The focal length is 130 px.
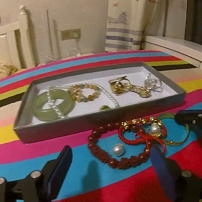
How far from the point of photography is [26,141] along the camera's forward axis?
17.5cm

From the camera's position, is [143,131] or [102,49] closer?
[143,131]

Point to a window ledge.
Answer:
(188,46)

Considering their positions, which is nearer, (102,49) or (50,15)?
(50,15)

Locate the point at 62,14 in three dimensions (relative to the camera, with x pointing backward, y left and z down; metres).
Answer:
(-0.947, 0.338, -0.750)

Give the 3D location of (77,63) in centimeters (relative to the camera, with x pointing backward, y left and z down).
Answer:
(-47.2, 8.8, -13.7)

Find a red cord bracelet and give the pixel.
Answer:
(134, 127)

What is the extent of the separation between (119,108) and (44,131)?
110mm

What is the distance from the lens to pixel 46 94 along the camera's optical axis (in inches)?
10.18

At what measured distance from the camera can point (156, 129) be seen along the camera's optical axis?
6.66 inches

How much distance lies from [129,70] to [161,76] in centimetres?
9.5

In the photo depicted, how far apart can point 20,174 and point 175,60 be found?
619 millimetres

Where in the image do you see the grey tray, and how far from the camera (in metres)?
(60,126), 0.178 metres

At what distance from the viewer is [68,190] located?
4.72 inches

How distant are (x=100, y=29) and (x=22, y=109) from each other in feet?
3.749

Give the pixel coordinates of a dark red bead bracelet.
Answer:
(97,144)

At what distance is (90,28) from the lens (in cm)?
109.2

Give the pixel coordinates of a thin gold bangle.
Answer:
(186, 136)

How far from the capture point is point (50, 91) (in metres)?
0.258

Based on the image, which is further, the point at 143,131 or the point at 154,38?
the point at 154,38

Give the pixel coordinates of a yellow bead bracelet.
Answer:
[88, 93]

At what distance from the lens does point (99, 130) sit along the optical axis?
0.187 meters

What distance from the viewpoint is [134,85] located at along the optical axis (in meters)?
0.277
